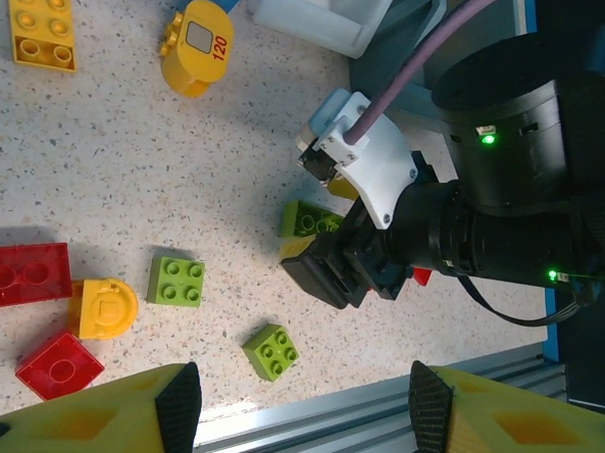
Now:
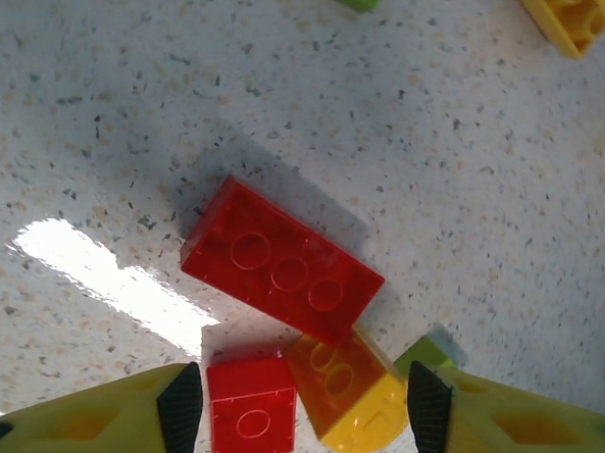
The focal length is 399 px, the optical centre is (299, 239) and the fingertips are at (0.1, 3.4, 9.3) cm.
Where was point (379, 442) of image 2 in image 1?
[125, 315]
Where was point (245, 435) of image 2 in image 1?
[62, 380]
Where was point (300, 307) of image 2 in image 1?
[27, 290]
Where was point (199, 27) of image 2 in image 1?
out of view
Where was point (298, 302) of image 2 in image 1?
[22, 288]
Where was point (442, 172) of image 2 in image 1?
[70, 170]
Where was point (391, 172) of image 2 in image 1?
[36, 190]
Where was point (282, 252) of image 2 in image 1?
out of view
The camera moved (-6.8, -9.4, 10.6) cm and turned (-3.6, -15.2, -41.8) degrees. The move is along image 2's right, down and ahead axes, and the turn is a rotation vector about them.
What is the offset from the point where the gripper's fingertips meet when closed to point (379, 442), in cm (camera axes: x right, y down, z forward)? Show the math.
Match in image 1: (125, 315)
Lens distortion: small
With the camera's turn undone = (125, 315) rotated by (3.6, 15.2, 41.8) degrees = (235, 197)
Disparity in y = 197 - 442 = -245 px
Pixels from centre = 197 - 239 = -42 px
Depth = (focal length * move down - pixels from centre * move ahead) / disparity = (399 * (-9.4) - (-42) * 10.6) / (-245) = (-3750.6 - (-445.2)) / (-245) = -3305.4 / (-245) = 13.5 cm
Right of the camera = (x - centre x) * depth / focal length = (379 - 299) * 13.5 / 399 = 2.7 cm
Down from the camera = (y - centre y) * depth / focal length = (442 - 239) * 13.5 / 399 = 6.9 cm
From the fingertips = (right, down, depth) - fingertips = (2.7, 6.9, 13.5) - (0.1, 3.4, 9.3) = (2.6, 3.5, 4.2) cm
Would the fingertips close on that exact spot? no
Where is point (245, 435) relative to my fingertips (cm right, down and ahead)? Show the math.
Match in image 1: (62, 380)
Lens distortion: small
With the camera's turn undone = (62, 380) rotated by (3.6, 15.2, 41.8) degrees = (162, 205)
Disparity in y = 205 - 435 = -230 px
Pixels from centre = 205 - 239 = -34 px
Depth = (focal length * move down - pixels from centre * move ahead) / disparity = (399 * (-9.4) - (-34) * 10.6) / (-230) = (-3750.6 - (-360.4)) / (-230) = -3390.2 / (-230) = 14.7 cm
Right of the camera = (x - centre x) * depth / focal length = (245 - 299) * 14.7 / 399 = -2.0 cm
Down from the camera = (y - centre y) * depth / focal length = (435 - 239) * 14.7 / 399 = 7.2 cm
From the fingertips = (right, down, depth) - fingertips = (-2.0, 7.2, 14.7) - (0.1, 3.4, 9.3) = (-2.1, 3.8, 5.4) cm
Would the fingertips close on that exact spot? no
